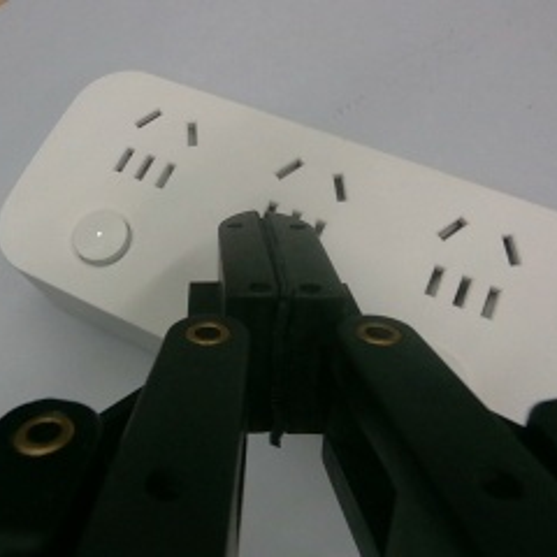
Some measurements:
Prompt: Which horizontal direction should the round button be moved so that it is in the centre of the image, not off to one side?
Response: Right.

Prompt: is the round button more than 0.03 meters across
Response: No.

